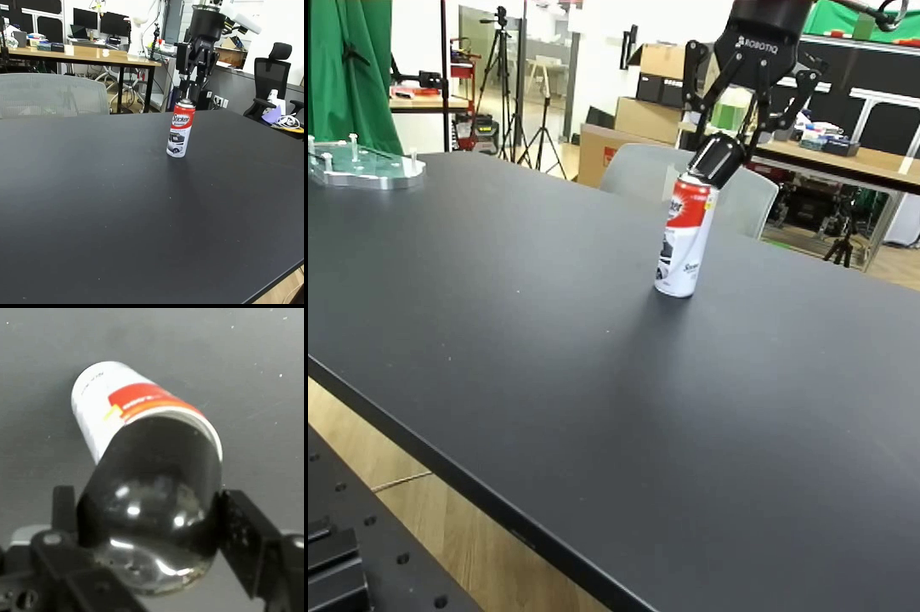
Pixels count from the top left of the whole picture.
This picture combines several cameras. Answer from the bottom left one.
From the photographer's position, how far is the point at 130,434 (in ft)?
0.57

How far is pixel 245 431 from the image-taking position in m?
0.37

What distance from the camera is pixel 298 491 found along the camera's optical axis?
1.326 ft

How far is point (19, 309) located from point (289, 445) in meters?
0.23

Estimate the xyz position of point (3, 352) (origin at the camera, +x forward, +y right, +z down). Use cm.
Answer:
(30.4, -10.1, -7.4)

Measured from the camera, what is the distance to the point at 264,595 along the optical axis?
140 millimetres

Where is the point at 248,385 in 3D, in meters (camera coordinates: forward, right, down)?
(0.361, 0.069, -0.055)

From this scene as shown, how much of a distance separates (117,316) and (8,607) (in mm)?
247

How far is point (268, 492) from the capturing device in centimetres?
39.8

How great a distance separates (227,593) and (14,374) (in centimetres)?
26.3

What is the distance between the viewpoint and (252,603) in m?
0.43

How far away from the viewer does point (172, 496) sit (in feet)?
0.50

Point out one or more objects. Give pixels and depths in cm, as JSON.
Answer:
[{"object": "lid", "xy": [155, 471], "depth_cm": 15.7}]

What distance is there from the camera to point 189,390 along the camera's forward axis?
1.146 ft

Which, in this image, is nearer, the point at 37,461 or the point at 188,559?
the point at 188,559

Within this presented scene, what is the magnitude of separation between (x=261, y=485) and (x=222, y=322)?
13.4 cm

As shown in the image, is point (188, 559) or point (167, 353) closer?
point (188, 559)

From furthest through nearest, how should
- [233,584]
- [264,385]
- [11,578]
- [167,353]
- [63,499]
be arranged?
[233,584]
[264,385]
[167,353]
[63,499]
[11,578]
